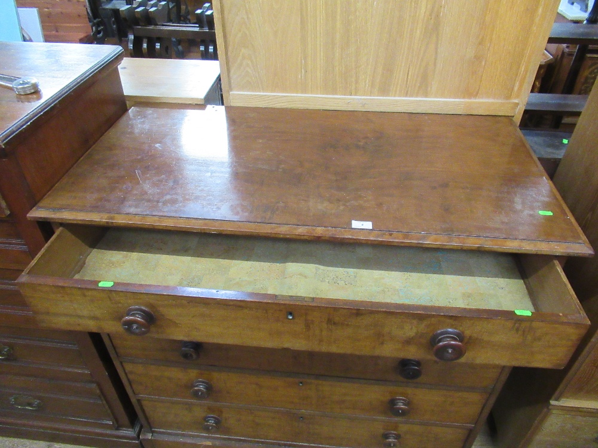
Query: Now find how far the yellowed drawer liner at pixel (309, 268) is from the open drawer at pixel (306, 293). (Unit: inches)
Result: 2.7 in
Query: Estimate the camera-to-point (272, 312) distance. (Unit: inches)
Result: 39.9 in
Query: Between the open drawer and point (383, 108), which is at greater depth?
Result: point (383, 108)
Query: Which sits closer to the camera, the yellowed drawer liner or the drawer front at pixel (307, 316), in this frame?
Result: the drawer front
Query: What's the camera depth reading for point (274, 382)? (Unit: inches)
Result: 49.9 in
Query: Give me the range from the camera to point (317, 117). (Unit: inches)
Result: 55.2 in
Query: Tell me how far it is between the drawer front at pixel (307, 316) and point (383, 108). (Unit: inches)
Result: 25.3 in
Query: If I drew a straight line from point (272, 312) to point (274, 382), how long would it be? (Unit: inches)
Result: 12.5 in
